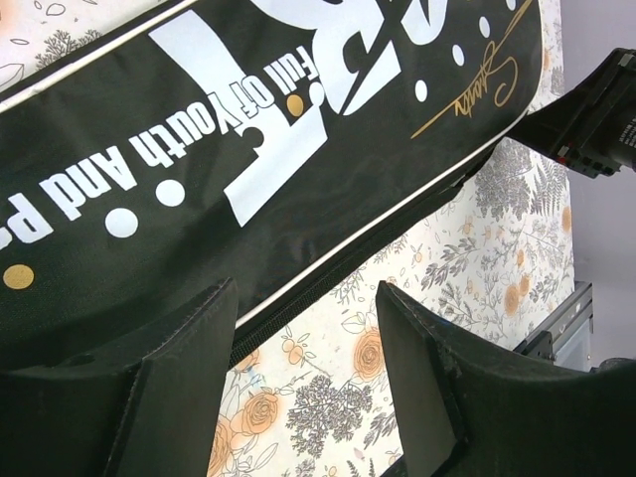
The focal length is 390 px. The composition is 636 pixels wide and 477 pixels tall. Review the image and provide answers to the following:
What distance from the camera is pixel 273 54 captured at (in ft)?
0.696

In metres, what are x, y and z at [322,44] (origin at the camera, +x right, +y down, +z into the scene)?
(0.007, -0.118, 0.231)

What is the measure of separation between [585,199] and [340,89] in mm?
584

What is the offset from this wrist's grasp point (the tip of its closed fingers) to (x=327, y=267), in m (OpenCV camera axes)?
(0.013, -0.001, 0.115)

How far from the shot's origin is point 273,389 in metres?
0.253

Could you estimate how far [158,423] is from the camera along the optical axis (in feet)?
0.244

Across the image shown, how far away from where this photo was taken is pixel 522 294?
1.642 ft

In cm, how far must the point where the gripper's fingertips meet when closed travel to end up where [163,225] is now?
7.8

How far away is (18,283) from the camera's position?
154mm

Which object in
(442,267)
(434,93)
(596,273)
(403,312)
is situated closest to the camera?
(403,312)

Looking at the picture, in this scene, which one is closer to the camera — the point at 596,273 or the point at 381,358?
the point at 381,358

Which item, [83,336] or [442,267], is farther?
[442,267]

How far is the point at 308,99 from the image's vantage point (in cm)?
22.5

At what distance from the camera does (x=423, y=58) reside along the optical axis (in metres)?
0.299

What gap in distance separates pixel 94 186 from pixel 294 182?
104mm

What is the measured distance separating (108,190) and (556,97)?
0.616m

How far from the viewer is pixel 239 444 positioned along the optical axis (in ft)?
0.780

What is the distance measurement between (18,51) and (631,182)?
2.440 ft

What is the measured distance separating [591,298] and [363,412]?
1.913 ft

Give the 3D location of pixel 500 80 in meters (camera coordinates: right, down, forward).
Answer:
(0.186, -0.158, 0.377)

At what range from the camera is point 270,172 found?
212 millimetres

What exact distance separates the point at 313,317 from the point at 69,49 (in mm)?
205

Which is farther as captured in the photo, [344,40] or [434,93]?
[434,93]

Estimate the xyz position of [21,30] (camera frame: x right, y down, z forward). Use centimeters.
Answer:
(-12.3, -9.0, 16.4)

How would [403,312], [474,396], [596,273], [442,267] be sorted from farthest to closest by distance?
1. [596,273]
2. [442,267]
3. [403,312]
4. [474,396]

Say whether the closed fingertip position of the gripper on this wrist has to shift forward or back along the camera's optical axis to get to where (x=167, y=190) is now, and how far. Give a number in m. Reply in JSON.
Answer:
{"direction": "forward", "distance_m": 0.030}

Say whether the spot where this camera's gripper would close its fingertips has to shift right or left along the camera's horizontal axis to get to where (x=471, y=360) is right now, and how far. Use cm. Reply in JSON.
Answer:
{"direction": "right", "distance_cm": 3.3}
